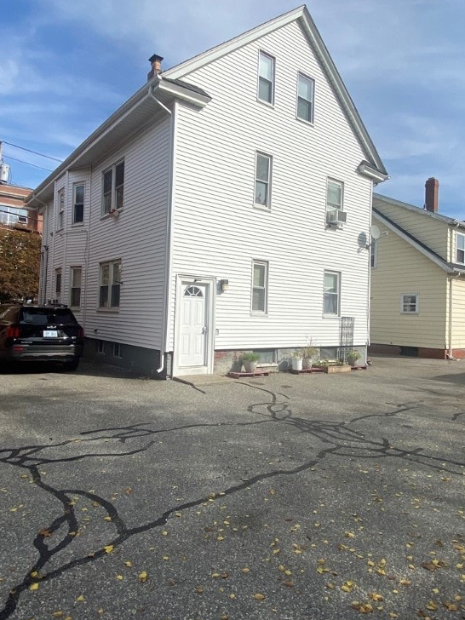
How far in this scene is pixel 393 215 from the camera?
2293 cm

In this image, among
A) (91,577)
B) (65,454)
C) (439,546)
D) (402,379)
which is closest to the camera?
(91,577)

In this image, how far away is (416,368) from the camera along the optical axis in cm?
1595

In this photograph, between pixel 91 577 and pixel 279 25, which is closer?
pixel 91 577

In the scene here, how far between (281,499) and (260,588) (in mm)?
1313

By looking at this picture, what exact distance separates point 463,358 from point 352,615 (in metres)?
20.7

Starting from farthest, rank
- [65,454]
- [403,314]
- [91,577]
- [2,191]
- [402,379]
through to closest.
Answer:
1. [2,191]
2. [403,314]
3. [402,379]
4. [65,454]
5. [91,577]

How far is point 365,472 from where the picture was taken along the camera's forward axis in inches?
191

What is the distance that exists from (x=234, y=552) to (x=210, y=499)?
863mm

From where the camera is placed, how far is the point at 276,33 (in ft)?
43.7

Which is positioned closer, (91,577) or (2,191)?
(91,577)

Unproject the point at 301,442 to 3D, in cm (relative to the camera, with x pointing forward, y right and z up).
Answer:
(587, 89, -173)

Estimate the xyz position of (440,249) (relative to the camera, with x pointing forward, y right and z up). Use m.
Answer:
(20.64, 9.58, 2.76)

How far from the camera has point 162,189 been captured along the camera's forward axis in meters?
11.2

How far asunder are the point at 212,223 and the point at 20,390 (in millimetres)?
5960

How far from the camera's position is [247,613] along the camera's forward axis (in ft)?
8.38

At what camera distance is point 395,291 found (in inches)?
861

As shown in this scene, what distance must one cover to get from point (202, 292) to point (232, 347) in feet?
5.59

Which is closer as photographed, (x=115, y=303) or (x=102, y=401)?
(x=102, y=401)

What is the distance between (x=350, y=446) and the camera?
577cm

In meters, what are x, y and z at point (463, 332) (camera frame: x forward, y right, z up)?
(20.89, 10.77, -1.05)

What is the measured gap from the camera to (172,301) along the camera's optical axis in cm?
1075

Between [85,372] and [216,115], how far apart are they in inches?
294
